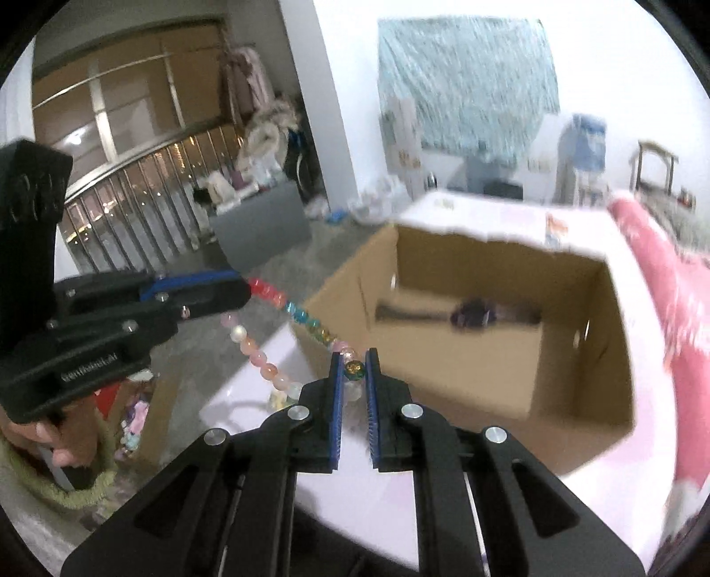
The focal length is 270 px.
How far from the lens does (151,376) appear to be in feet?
2.95

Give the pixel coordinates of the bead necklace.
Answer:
[284, 306]

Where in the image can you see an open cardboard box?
(577, 399)

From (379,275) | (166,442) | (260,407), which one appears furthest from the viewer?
(166,442)

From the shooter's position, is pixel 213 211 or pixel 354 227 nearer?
pixel 213 211

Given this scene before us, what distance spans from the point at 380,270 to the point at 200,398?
0.92 metres

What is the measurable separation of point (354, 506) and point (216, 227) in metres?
1.44

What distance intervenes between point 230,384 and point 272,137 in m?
1.87

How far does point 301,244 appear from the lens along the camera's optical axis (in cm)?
167.8

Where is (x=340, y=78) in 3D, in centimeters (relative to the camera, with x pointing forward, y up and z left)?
(131.9, 134.7, 7.2)

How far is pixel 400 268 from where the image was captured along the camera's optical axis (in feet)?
1.30

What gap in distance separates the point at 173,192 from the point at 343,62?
1730mm

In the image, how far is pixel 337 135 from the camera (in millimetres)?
1541

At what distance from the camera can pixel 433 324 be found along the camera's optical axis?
0.35 metres

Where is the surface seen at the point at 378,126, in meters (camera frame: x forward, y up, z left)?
(1.769, 1.251, -0.199)

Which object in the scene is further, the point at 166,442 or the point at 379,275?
the point at 166,442

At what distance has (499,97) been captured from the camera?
1.28 meters

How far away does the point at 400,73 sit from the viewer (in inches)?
59.02

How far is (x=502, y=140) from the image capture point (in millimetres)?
1467
